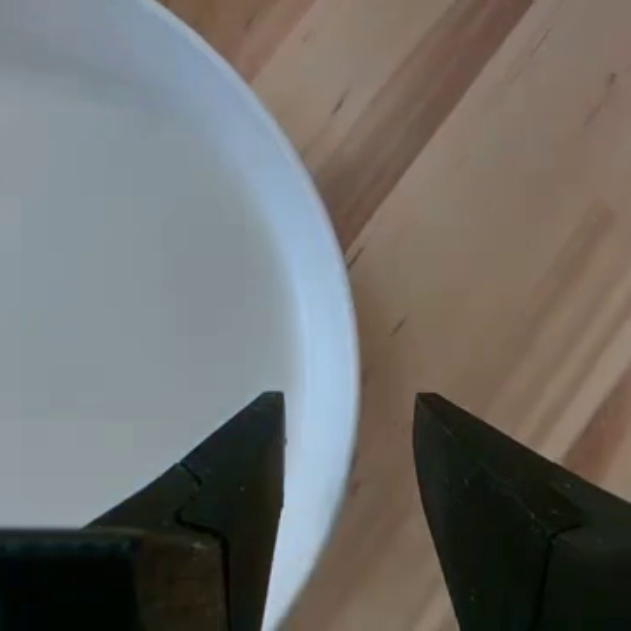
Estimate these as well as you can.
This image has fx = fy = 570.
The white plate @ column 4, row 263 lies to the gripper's left.
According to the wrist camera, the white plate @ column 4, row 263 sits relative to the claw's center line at 2.2 cm up.
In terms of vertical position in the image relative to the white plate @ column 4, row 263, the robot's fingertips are further down.
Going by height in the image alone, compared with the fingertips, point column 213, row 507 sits lower.
